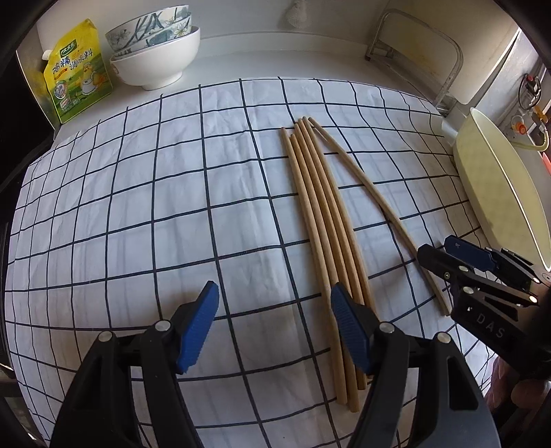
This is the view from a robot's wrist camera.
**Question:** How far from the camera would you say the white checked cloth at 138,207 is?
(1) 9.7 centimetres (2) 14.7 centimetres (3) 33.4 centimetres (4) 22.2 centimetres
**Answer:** (2) 14.7 centimetres

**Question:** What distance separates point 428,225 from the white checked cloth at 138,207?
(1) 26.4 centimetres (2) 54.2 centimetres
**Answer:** (1) 26.4 centimetres

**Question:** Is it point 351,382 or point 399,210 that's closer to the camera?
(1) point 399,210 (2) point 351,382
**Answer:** (2) point 351,382

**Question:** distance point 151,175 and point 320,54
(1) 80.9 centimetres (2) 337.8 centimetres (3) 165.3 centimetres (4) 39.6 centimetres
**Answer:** (4) 39.6 centimetres

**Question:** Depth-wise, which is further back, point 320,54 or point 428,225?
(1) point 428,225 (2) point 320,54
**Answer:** (2) point 320,54

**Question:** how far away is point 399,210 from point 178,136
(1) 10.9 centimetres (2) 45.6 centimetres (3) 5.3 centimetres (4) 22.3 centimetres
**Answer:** (4) 22.3 centimetres

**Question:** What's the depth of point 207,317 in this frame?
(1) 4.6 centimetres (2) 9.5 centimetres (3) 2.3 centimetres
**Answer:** (2) 9.5 centimetres

